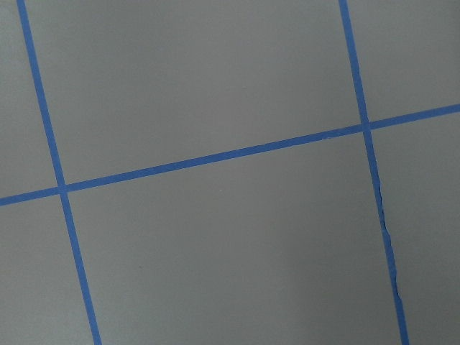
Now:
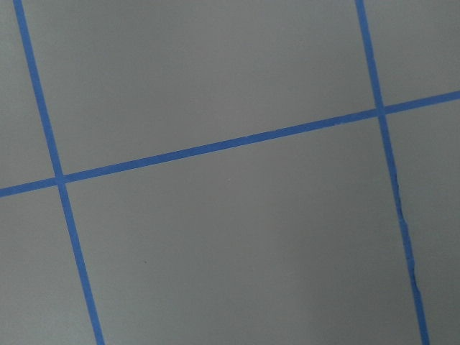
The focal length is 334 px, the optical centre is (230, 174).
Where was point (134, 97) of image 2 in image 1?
[132, 112]
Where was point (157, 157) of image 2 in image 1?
[153, 169]
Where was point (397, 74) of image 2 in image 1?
[382, 92]
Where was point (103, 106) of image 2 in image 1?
[103, 120]
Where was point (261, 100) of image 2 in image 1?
[252, 115]
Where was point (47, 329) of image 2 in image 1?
[48, 329]
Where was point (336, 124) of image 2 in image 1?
[322, 139]
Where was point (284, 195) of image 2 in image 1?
[273, 205]
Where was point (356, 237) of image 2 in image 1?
[341, 246]
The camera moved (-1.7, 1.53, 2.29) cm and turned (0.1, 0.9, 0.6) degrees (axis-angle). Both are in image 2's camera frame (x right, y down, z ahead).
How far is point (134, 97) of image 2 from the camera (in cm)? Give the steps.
In image 1: (132, 112)
Lens distortion: small
Without the rotation = (132, 112) rotated by (-0.1, -0.9, -0.6) degrees = (126, 113)
Disparity in y = 113 - 97 = 16 px
Pixels from centre = 113 - 174 = -61 px
Depth = (focal length * move down - pixels from centre * move ahead) / disparity = (334 * 1.53 - (-61) * 2.29) / 16 = (511.02 - (-139.69)) / 16 = 650.71 / 16 = 40.7 cm
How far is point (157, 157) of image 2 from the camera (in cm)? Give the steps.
In image 1: (153, 169)
Lens distortion: small
Without the rotation = (153, 169) rotated by (-0.1, -0.9, -0.6) degrees = (147, 170)
Disparity in y = 170 - 157 = 13 px
Pixels from centre = 170 - 174 = -4 px
Depth = (focal length * move down - pixels from centre * move ahead) / disparity = (334 * 1.53 - (-4) * 2.29) / 13 = (511.02 - (-9.16)) / 13 = 520.18 / 13 = 40.0 cm
